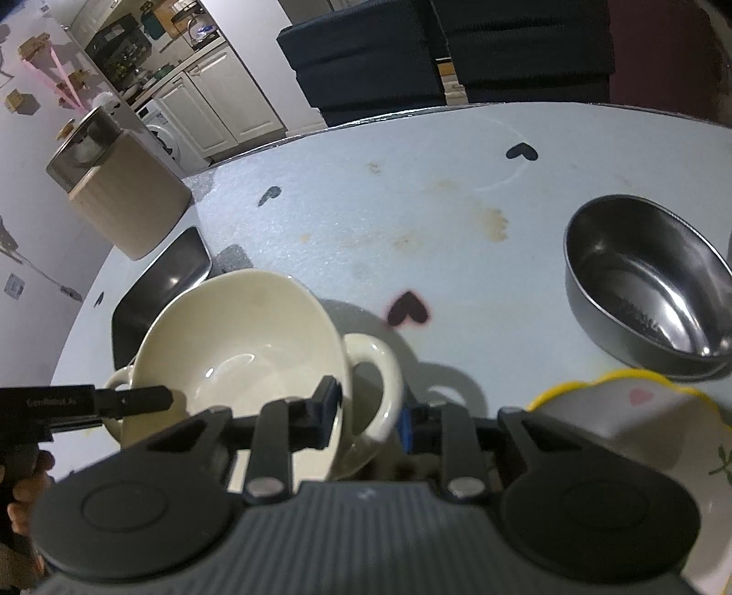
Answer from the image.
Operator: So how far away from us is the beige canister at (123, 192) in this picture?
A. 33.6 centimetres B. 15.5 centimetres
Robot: A
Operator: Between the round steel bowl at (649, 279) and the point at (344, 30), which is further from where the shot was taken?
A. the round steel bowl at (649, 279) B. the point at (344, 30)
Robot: B
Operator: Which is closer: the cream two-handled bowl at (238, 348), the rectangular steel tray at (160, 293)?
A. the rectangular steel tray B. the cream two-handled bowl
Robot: B
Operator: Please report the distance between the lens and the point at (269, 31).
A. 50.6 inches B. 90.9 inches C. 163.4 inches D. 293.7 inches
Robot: A
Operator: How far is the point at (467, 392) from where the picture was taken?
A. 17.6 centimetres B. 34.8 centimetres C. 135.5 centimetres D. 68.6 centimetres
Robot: A
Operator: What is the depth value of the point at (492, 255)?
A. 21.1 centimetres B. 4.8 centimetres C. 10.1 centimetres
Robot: A
